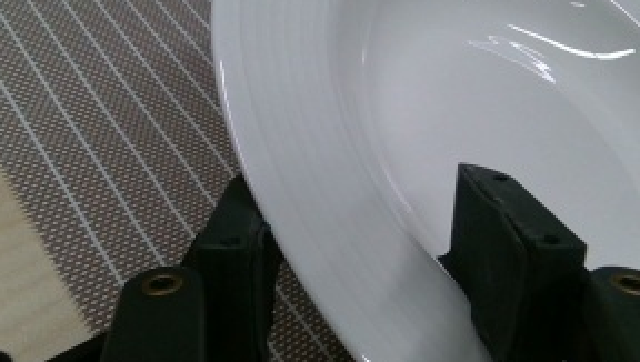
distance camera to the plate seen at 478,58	7 in.
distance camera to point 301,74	4 in.
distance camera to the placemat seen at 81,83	7 in.
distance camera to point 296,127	4 in.
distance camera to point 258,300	3 in.
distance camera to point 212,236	3 in.
